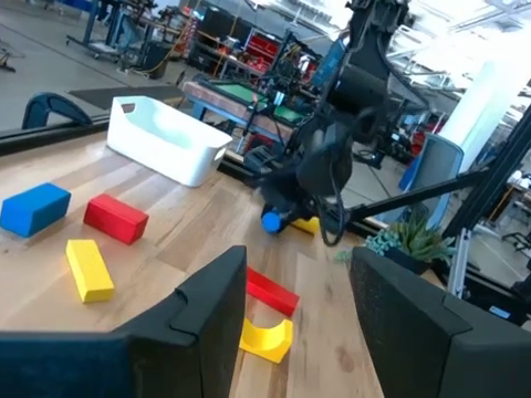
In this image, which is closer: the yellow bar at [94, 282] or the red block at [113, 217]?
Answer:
The yellow bar.
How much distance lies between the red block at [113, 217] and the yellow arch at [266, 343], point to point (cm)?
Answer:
Approx. 21.3 cm.
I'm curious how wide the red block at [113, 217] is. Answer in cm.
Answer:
Approx. 3.8 cm.
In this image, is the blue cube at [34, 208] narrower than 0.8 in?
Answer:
No.
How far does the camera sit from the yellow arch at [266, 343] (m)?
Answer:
Approx. 0.343 m.
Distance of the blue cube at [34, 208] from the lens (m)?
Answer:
Approx. 0.341 m.
